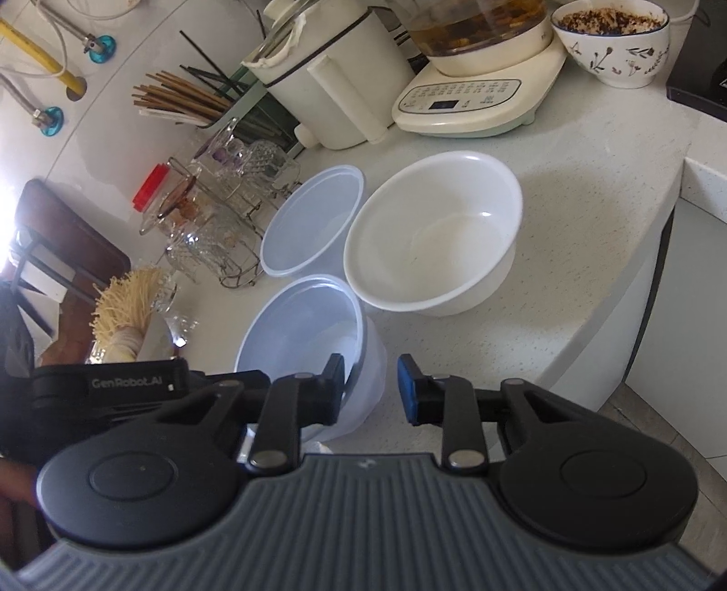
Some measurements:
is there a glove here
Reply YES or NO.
NO.
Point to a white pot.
column 327, row 77
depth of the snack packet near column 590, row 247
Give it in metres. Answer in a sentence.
I don't see the snack packet anywhere in the frame.
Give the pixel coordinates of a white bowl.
column 435, row 231
